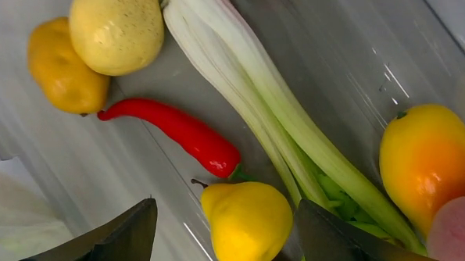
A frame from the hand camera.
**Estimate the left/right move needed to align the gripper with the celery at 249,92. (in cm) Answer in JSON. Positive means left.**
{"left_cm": -1.8}

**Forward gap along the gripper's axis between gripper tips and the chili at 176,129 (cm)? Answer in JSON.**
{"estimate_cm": 12.0}

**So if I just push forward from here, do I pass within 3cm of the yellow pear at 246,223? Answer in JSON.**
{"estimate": false}

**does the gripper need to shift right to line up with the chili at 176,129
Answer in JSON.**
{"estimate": false}

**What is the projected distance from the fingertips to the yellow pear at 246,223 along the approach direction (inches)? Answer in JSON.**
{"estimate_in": 1.2}

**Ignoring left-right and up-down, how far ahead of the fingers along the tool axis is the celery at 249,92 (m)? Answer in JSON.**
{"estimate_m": 0.119}

